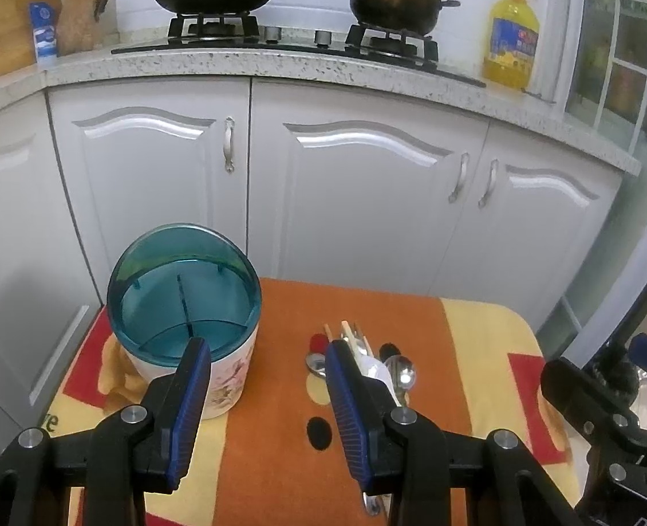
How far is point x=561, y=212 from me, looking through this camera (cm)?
around 69.5 centimetres

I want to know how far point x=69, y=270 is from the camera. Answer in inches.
around 28.5 inches

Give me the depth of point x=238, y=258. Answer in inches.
around 11.1 inches

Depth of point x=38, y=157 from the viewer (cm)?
around 53.7 centimetres

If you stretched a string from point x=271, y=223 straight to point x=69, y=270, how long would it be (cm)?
around 53.7 centimetres

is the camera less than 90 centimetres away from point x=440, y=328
yes

